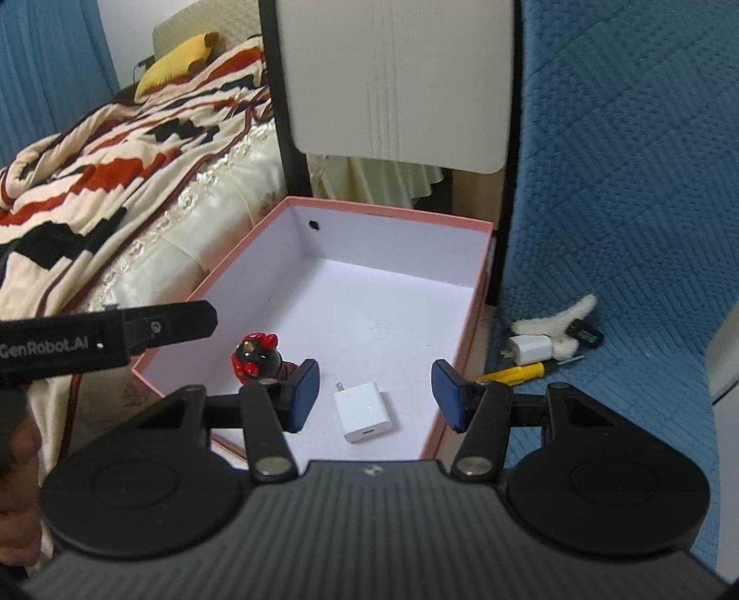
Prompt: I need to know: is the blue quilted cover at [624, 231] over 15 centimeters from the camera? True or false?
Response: True

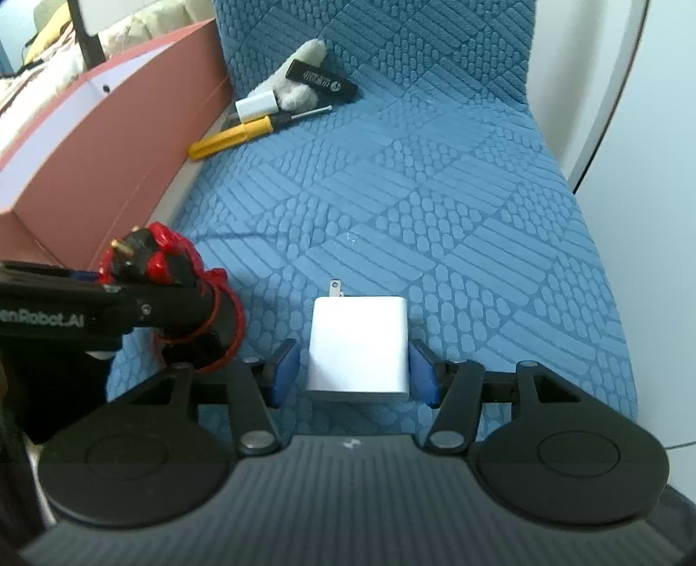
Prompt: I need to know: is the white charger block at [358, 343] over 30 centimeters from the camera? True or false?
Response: False

